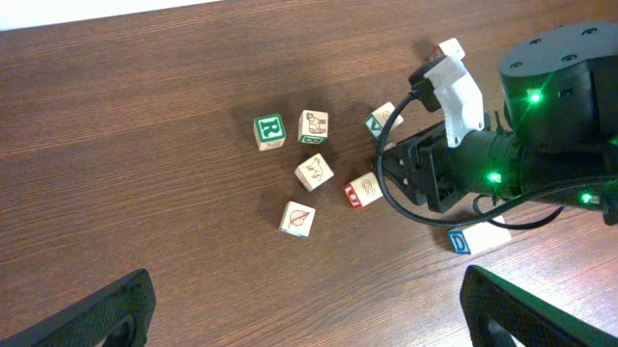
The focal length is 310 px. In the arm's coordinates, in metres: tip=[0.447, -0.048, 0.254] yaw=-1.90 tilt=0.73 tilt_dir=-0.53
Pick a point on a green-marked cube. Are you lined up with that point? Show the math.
Green-marked cube: pixel (268, 129)
Going straight down, the gripper lands at: (266, 262)
Gap right in the picture: about -0.005 m
Gap up in the picture: about 0.143 m
Picture right, in the arm's axes = (cos(yaw), sin(yaw)) = (cos(-1.90), sin(-1.90)) = (-0.323, -0.946)
Picture up, in the arm's axes = (-sin(yaw), cos(yaw)) = (0.946, -0.323)
Move = gap right * picture right + gap up * picture up = -0.005 * (-0.323, -0.946) + 0.143 * (0.946, -0.323) = (0.137, -0.041) m
New position = tip + move = (0.447, -0.048) + (0.137, -0.041) = (0.584, -0.089) m
Distance to move = sqrt(0.137^2 + (-0.041)^2) = 0.143 m
Lined up (within 0.02 m)? 0.143 >= 0.02, so no
